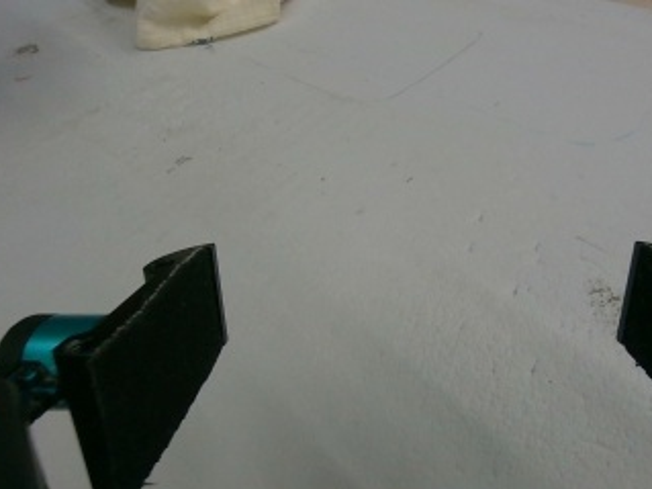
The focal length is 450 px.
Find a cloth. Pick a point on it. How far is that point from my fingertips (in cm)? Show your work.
Where the fingertips would meet: pixel (408, 279), depth ≈ 11.2 cm
Cloth: pixel (176, 23), depth ≈ 33.9 cm
Ahead = object depth - fingertip depth = 33.9 - 11.2 = 22.7 cm
Right of the fingertips ≈ -16.0 cm
Down from the fingertips ≈ -18.0 cm
Distance = √(ahead² + right² + down²) = √(22.7² + (-16.0)² + (-18.0)²) = 33.1 cm
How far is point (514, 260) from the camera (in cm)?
18.8
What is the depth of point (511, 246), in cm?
19.3
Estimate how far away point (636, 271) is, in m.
0.090
